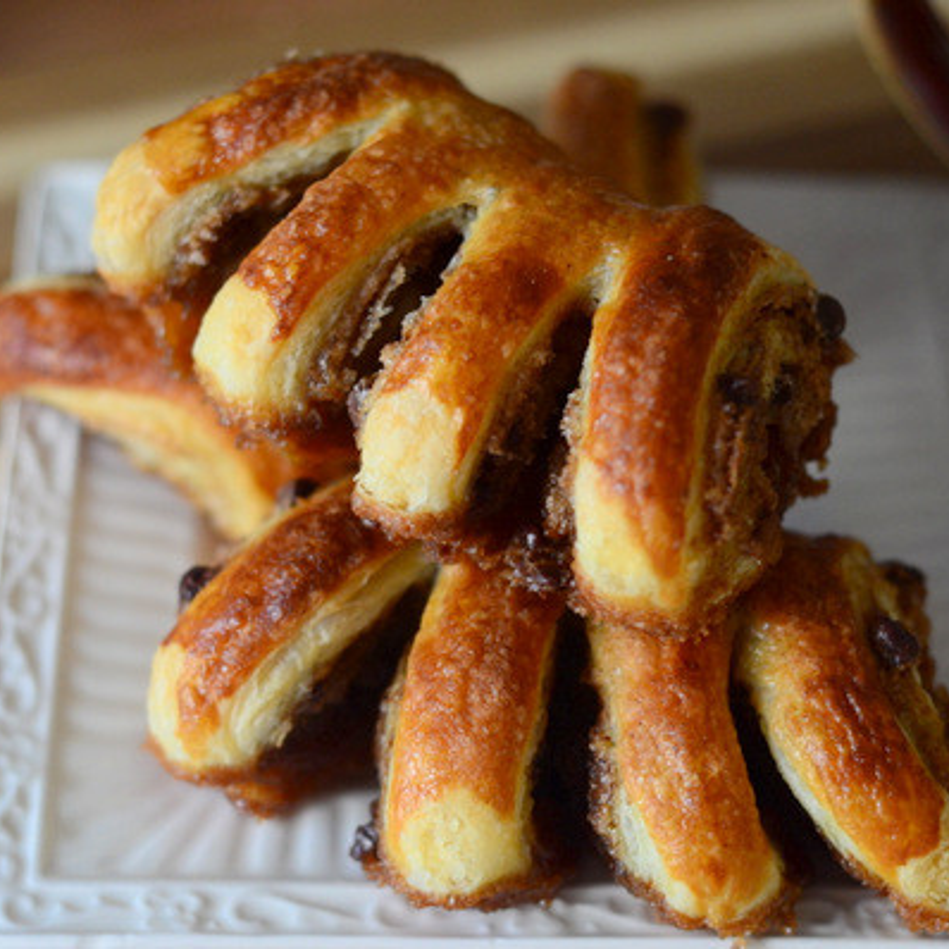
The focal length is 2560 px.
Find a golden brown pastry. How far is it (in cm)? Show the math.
Location: (489, 320)
Edge pixels: (139, 141), (811, 485)
Span in the image = √((811 - 139)² + (485 - 141)²) = 755 px
True span ≈ 10.0 cm
Depth = focal length · true span / span in the image = 2560 · 10.0 / 755 = 33.9 cm
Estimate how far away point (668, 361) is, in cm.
32.6
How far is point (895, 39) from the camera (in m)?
0.430
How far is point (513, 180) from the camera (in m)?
0.349
